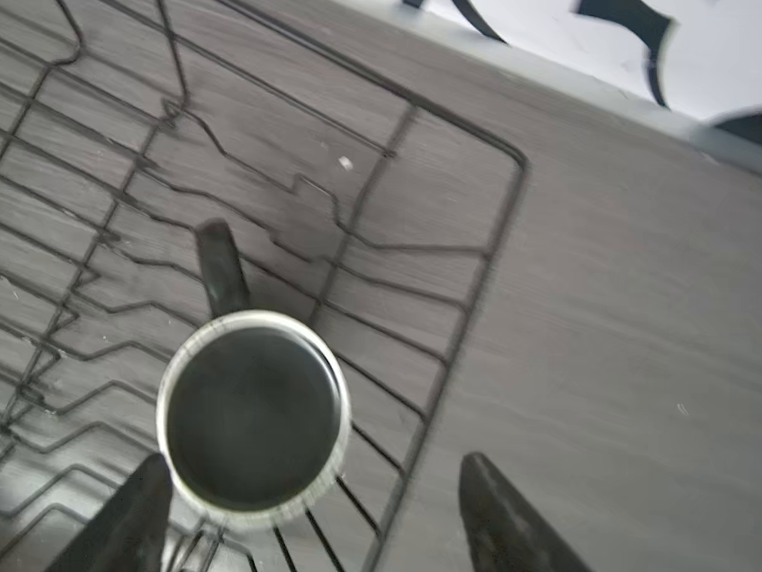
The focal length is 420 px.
<question>What is the two-direction offset between the gripper axis and the dish rack near (x=11, y=98)?</question>
<answer>Move 221 mm left and 31 mm up.</answer>
<question>Is the black mug near (x=254, y=396) found on the right side of the jaws from the camera's view?</question>
<answer>No.</answer>
<question>How far must the end effector move forward until its tips are level with the black mug near (x=254, y=396)?</question>
<answer>Something like 69 mm.</answer>
<question>How far ahead of the fingertips is the dish rack near (x=11, y=98), measured along the gripper's pointing direction?</question>
<answer>241 mm forward.</answer>
